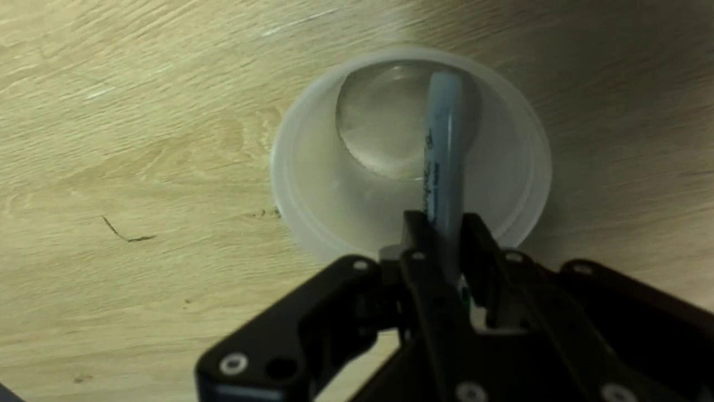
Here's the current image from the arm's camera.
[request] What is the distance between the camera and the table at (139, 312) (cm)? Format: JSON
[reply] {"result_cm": 37.5}
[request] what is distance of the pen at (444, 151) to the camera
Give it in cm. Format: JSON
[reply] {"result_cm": 15.2}
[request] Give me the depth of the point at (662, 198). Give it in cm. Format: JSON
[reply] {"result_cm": 25.3}
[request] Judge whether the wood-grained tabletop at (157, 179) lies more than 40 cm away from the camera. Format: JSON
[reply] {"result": false}
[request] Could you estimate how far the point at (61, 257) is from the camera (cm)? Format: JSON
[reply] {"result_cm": 34.6}
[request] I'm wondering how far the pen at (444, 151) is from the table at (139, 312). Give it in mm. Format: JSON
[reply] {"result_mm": 344}
